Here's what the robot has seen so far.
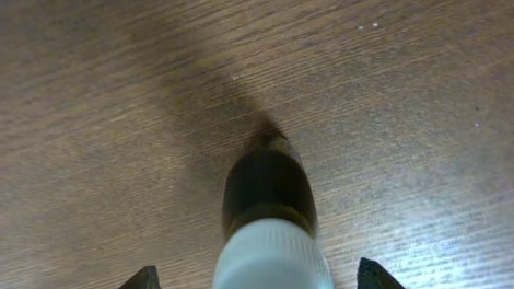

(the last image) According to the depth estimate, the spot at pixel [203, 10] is 17.6 cm from the camera.
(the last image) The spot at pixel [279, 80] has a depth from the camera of 18.1 cm.
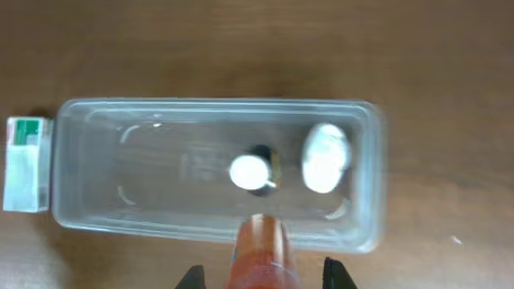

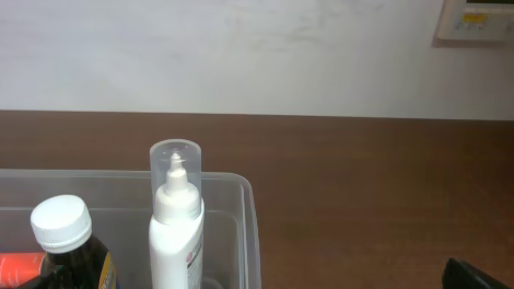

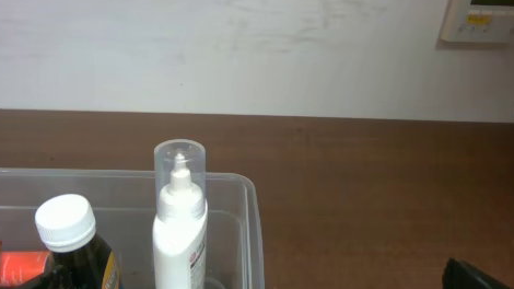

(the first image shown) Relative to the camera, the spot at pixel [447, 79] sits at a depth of 17.9 cm.
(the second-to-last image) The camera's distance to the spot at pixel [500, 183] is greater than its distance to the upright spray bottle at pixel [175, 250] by 26.4 cm.
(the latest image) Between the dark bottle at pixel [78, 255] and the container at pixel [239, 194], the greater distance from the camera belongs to the container.
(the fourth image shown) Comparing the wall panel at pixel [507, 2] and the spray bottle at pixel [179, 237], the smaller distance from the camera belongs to the spray bottle.
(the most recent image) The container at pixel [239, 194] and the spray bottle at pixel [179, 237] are 7.1 cm apart.
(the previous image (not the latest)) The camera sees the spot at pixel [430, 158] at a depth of 51.4 cm.
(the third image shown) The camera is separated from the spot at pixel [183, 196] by 20.6 cm.
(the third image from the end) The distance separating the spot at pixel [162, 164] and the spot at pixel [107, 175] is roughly 7.8 cm.
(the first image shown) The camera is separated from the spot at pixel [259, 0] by 17.5 cm.
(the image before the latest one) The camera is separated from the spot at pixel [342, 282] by 31.1 cm.
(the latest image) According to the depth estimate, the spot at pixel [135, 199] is 27.3 cm from the camera.
